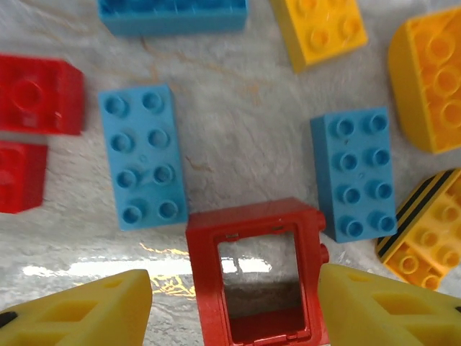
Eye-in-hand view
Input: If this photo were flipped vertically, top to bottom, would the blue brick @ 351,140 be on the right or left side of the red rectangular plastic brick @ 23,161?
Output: right
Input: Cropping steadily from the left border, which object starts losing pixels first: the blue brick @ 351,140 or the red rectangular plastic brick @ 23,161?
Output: the red rectangular plastic brick
